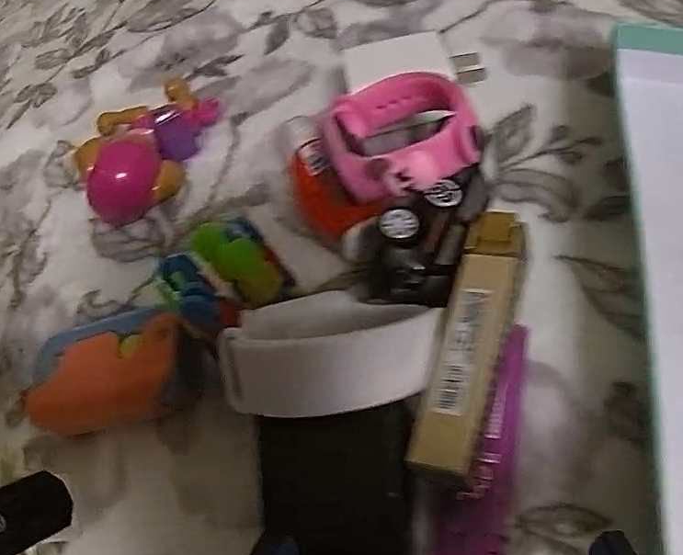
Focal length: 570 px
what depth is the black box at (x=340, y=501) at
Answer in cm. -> 13.3 cm
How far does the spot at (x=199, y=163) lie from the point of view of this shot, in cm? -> 25.7 cm
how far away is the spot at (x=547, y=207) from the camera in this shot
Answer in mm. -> 196 mm
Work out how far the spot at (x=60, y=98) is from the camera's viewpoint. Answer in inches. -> 12.6 in
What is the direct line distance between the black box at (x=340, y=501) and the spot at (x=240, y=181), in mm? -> 153 mm
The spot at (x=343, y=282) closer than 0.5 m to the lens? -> Yep
